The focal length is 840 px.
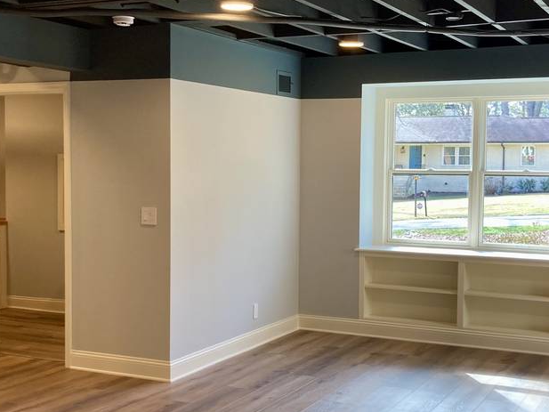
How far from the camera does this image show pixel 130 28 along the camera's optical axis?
5.95 meters

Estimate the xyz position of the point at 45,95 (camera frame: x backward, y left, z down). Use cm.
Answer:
(-893, 243, -117)

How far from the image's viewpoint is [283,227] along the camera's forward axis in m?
7.53

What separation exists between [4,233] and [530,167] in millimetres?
5390

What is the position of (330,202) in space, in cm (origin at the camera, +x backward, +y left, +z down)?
(-773, -51, -3)

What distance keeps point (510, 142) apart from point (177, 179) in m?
3.13

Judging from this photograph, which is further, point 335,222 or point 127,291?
point 335,222

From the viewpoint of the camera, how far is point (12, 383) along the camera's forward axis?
5836 mm

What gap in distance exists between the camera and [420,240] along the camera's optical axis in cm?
782

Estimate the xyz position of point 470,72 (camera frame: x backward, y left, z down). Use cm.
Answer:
(-719, -166, -113)

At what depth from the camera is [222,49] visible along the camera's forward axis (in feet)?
21.3

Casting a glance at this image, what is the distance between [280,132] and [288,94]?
0.37 metres

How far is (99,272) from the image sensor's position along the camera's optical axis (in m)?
6.14

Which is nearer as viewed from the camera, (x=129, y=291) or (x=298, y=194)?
(x=129, y=291)

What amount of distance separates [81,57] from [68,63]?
14 cm

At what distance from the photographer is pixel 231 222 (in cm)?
666

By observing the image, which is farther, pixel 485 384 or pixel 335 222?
pixel 335 222

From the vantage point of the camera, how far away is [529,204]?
290 inches

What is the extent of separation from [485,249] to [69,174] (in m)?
3.70

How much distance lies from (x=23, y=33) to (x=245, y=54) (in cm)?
190

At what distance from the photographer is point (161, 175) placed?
589 centimetres
